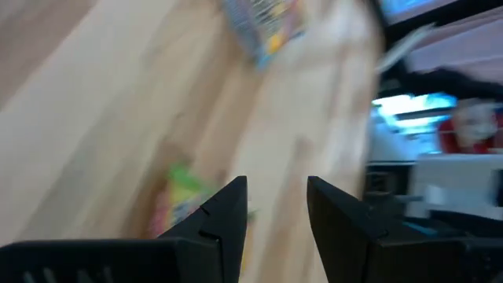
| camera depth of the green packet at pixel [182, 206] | 20.9 cm |
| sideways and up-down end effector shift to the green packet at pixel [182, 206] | Left: 6.9 cm, then down: 6.4 cm |
